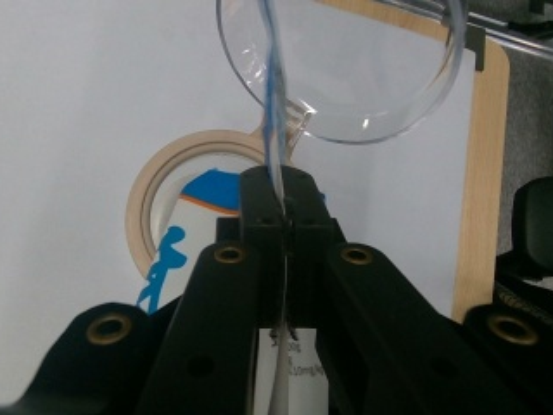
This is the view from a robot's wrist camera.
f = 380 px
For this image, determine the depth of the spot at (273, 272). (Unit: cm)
8.6 centimetres
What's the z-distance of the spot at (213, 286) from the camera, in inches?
2.7 inches
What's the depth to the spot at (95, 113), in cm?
24.8 centimetres
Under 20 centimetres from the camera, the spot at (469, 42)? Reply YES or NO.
NO
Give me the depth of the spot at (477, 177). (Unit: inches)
12.1 inches
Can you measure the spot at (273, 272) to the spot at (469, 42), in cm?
34.3 centimetres
